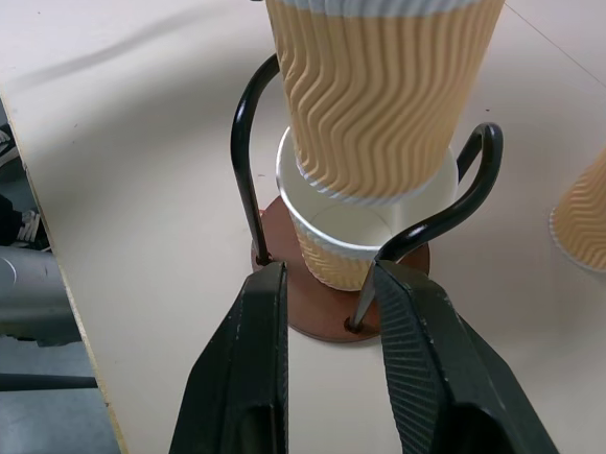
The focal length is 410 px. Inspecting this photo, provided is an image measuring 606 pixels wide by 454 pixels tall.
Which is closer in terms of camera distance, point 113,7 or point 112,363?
point 112,363

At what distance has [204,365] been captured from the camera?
0.218 feet

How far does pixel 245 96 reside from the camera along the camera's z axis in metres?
0.154

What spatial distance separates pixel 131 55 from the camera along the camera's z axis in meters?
0.336

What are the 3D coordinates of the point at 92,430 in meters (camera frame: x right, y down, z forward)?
(-0.483, 0.468, 0.923)

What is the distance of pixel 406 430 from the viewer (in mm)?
77

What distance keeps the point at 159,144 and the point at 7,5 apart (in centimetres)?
22.2

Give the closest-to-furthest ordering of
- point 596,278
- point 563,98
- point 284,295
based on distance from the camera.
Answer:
point 284,295 → point 596,278 → point 563,98

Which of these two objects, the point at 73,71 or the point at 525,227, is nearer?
the point at 525,227

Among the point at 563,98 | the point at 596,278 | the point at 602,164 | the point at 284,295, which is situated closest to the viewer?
the point at 284,295

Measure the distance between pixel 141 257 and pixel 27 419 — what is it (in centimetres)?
96.4

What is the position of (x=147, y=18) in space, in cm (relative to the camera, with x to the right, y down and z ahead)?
(-13.4, -18.1, 35.5)

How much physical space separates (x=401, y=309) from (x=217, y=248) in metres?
0.194

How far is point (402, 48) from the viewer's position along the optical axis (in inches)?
3.76

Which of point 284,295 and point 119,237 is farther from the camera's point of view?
point 119,237

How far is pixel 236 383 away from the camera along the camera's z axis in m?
0.062

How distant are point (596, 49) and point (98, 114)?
0.385 metres

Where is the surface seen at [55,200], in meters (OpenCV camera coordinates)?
(-0.170, -0.018, 0.277)

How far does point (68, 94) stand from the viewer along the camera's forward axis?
31.9cm

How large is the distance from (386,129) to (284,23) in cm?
3.9

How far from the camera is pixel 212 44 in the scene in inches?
13.37

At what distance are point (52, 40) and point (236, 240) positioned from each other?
9.98 inches

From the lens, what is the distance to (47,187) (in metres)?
0.283
